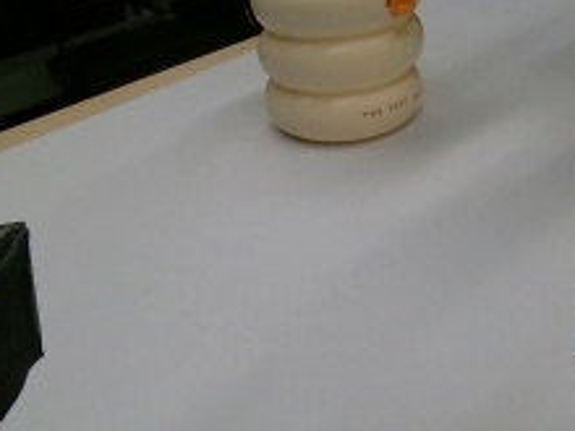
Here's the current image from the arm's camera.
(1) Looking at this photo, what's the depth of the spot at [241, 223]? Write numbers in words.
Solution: thirty centimetres
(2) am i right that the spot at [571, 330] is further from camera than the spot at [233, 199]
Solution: no
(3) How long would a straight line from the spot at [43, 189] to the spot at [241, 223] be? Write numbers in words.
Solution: fifteen centimetres
